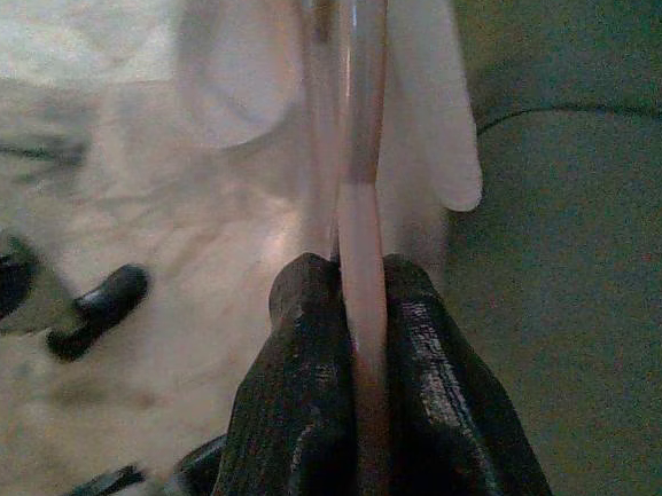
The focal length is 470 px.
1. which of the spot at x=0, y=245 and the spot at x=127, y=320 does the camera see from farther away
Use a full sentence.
As for the spot at x=0, y=245 and the spot at x=127, y=320, the farther away is the spot at x=127, y=320.
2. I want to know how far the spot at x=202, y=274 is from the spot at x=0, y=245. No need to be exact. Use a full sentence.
The spot at x=0, y=245 lies at a distance from the spot at x=202, y=274 of about 353 mm.
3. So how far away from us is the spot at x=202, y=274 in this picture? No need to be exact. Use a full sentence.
From the viewpoint of this photo, the spot at x=202, y=274 is 751 mm away.
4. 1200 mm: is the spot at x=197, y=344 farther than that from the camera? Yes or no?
No
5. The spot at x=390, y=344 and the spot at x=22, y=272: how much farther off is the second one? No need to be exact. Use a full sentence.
The front-to-back separation from the spot at x=390, y=344 back to the spot at x=22, y=272 is 363 mm.
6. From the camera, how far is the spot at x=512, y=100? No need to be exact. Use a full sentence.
The distance from the camera to the spot at x=512, y=100 is 390 mm.
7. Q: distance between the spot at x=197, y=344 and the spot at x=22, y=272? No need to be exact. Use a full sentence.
Measured point to point, the spot at x=197, y=344 and the spot at x=22, y=272 are 320 mm apart.
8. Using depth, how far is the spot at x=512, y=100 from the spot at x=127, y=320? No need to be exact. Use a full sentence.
Going straight from the spot at x=512, y=100 to the spot at x=127, y=320 covers 630 mm.
